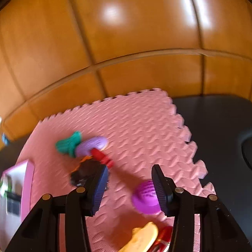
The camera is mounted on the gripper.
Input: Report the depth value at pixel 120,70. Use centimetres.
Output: The depth is 37.5 centimetres.
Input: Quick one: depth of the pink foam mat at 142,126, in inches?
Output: Maybe 11.1 inches.
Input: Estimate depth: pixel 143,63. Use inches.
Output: Maybe 14.1 inches.
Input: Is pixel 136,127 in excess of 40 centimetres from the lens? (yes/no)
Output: no
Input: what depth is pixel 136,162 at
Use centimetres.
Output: The depth is 21.3 centimetres.
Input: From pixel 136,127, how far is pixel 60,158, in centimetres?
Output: Approximately 21.1 centimetres.
